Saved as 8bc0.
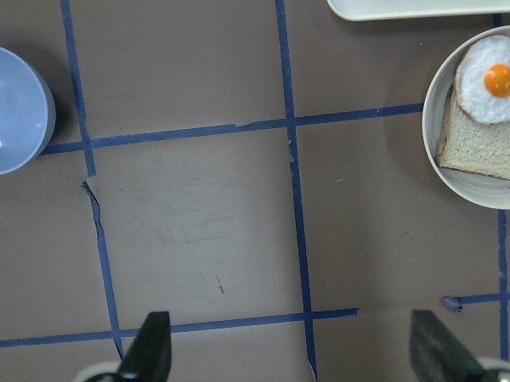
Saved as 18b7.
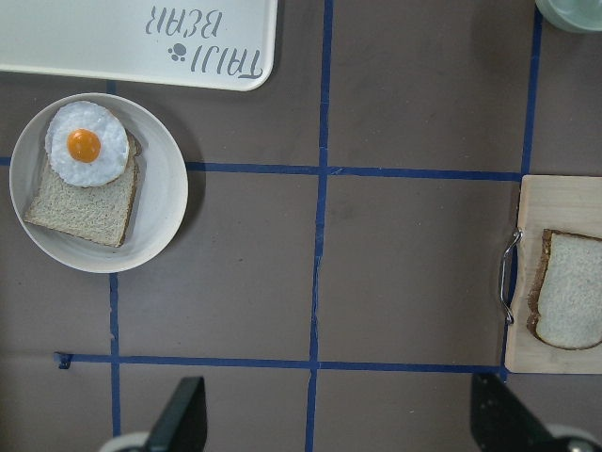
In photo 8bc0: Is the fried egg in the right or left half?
right
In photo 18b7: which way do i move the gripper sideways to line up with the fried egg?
left
